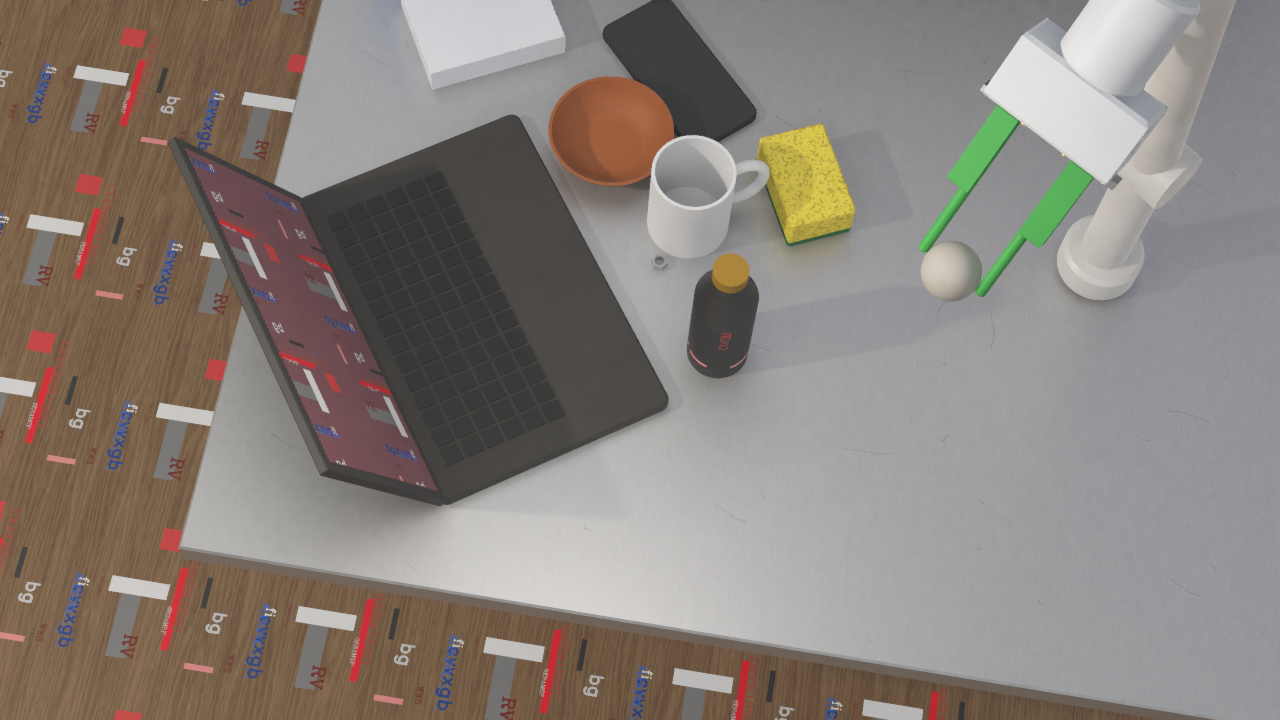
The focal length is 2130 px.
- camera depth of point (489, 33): 1.96 metres.
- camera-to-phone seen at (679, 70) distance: 1.98 metres.
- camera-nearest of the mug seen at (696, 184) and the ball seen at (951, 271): The ball.
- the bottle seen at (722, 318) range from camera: 1.76 metres.
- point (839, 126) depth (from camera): 1.97 metres.
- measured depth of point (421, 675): 2.43 metres.
